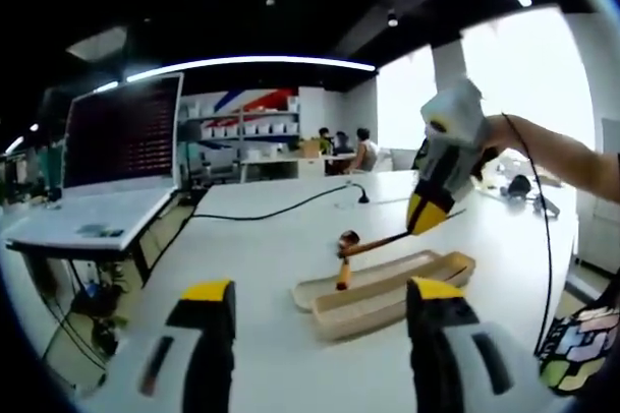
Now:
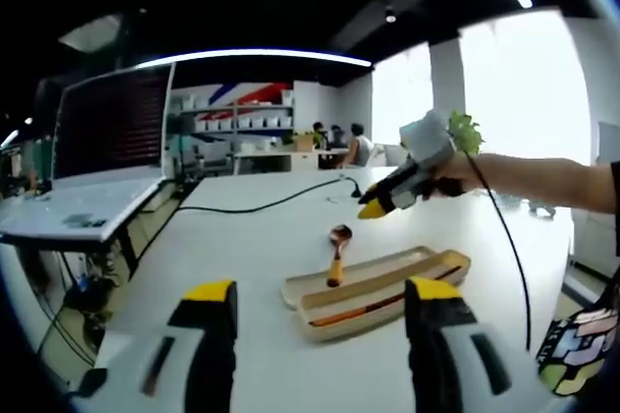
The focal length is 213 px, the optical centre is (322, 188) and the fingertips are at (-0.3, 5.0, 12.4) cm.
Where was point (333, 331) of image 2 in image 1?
[342, 331]
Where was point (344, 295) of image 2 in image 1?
[353, 297]
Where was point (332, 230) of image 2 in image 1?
[340, 236]
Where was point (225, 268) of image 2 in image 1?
[237, 273]
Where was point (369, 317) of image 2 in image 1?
[376, 317]
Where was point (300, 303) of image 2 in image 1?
[313, 306]
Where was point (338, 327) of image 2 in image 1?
[347, 327]
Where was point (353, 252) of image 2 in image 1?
[361, 257]
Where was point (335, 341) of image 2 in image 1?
[344, 341]
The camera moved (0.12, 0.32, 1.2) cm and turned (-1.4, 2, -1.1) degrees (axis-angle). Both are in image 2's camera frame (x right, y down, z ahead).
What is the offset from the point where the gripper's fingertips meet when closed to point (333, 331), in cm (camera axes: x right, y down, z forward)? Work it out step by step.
Match in image 1: (342, 331)
Lens distortion: too large to triangulate
Estimated depth ~ 16.1 cm
Right of the camera ~ 1.0 cm
Down from the camera ~ 12.9 cm
Offset = (right, down, depth) - fingertips = (1.0, 12.9, 16.1) - (-0.3, 5.0, 12.4) = (1.3, 7.9, 3.7) cm
Between the fingers? no
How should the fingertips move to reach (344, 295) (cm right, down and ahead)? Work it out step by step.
Match in image 1: (353, 297)
Lens distortion: small
Without the rotation = (353, 297) rotated by (1.4, -2, 1.1) degrees = (343, 291)
Shift in y = 291 - 295 = -4 px, too small to triangulate
Estimated depth ~ 21.2 cm
Right of the camera ~ 2.4 cm
Down from the camera ~ 11.7 cm
Offset = (right, down, depth) - fingertips = (2.4, 11.7, 21.2) - (-0.3, 5.0, 12.4) = (2.7, 6.7, 8.8) cm
Between the fingers? no
